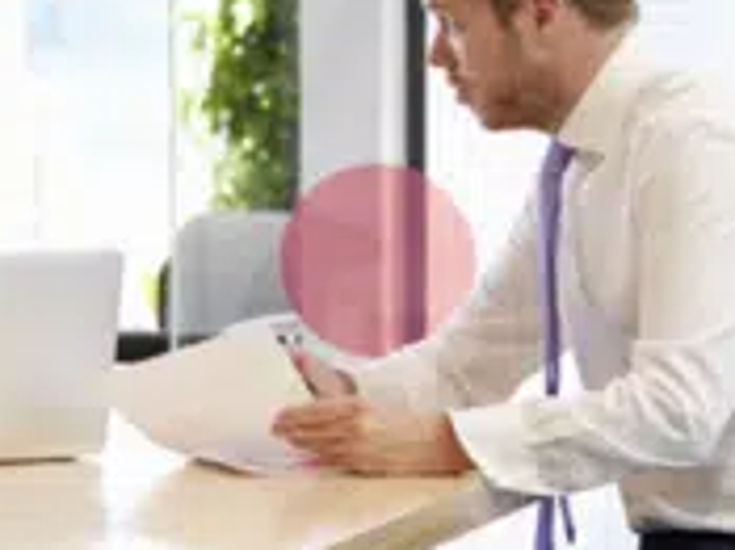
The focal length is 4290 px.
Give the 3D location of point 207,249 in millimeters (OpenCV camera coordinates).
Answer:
(-216, -34, 5816)

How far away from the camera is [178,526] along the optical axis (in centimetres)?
389

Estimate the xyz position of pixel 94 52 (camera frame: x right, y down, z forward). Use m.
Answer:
(-0.58, -0.47, 9.05)

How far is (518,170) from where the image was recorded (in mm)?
5807

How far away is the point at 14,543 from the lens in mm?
3758

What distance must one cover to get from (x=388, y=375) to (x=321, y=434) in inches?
13.3

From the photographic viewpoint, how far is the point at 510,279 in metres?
4.49

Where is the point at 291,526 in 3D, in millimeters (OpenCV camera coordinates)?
(-69, 228, 3897)

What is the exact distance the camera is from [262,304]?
5806 millimetres

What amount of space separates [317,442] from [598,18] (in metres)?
0.50

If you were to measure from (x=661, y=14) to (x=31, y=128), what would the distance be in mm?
3414

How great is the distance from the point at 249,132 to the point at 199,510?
1.82 metres

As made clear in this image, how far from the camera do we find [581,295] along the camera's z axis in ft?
14.1

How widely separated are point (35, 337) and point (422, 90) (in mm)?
1518

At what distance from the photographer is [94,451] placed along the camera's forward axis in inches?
178

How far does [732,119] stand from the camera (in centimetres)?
407

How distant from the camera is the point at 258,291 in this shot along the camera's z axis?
5802 millimetres
